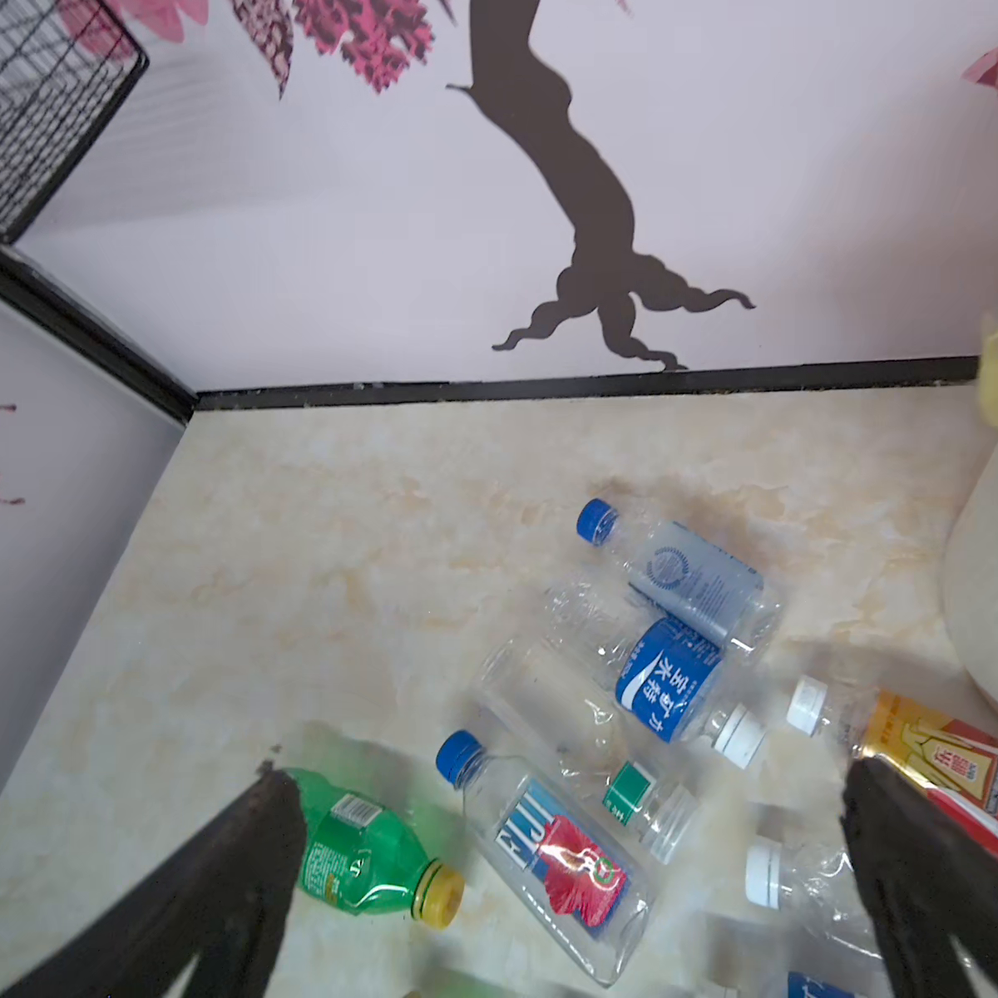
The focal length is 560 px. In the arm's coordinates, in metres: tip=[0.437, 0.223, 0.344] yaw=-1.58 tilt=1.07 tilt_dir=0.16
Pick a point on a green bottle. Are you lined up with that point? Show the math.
Green bottle: pixel (370, 871)
Where the gripper would land if it went straight down: (708, 841)
Gap right in the image: about -0.208 m
Gap up in the image: about -0.015 m
Image right, in the arm's axes = (cos(yaw), sin(yaw)) = (cos(-1.58), sin(-1.58)) = (-0.009, -1.000)
Image up, in the arm's axes = (-sin(yaw), cos(yaw)) = (1.000, -0.009)
Move = gap right * image right + gap up * image up = -0.208 * (-0.009, -1.000) + (-0.015) * (1.000, -0.009) = (-0.013, 0.208) m
Target = tip + move = (0.437, 0.223) + (-0.013, 0.208) = (0.424, 0.431) m
Length of the move = sqrt((-0.013)^2 + 0.208^2) = 0.208 m
Lined up (within 0.02 m)? 0.208 >= 0.02, so no
